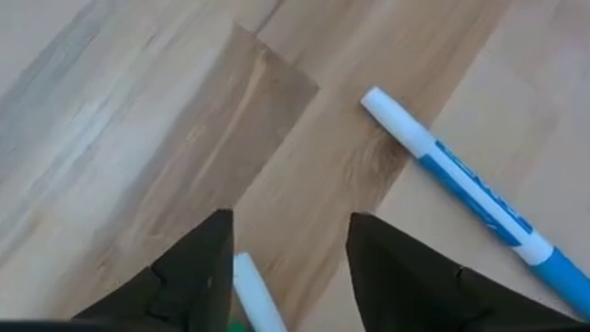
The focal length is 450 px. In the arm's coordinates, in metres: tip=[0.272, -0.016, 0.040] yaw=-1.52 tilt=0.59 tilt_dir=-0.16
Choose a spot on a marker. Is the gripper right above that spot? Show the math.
Marker: at (557, 270)
Spot straight below the gripper: (262, 240)
Error right in the image: about 0.109 m
Error up in the image: about -0.012 m
Image right, in the arm's axes = (cos(yaw), sin(yaw)) = (cos(-1.52), sin(-1.52)) = (0.051, -0.999)
Image up, in the arm's axes = (-sin(yaw), cos(yaw)) = (0.999, 0.051)
Move = error right * image right + error up * image up = 0.109 * (0.051, -0.999) + (-0.012) * (0.999, 0.051) = (-0.006, -0.110) m
New position = tip + move = (0.272, -0.016) + (-0.006, -0.110) = (0.266, -0.126) m
Distance to move = sqrt((-0.006)^2 + (-0.110)^2) = 0.110 m
Lined up (within 0.02 m)? 0.110 >= 0.02, so no
